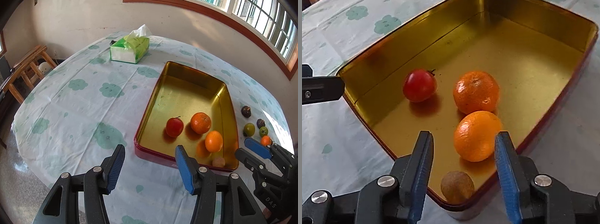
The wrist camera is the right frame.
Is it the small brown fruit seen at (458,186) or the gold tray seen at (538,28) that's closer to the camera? The small brown fruit.
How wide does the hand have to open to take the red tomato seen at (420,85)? 3.4 centimetres.
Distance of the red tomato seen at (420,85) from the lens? 21.2 centimetres.
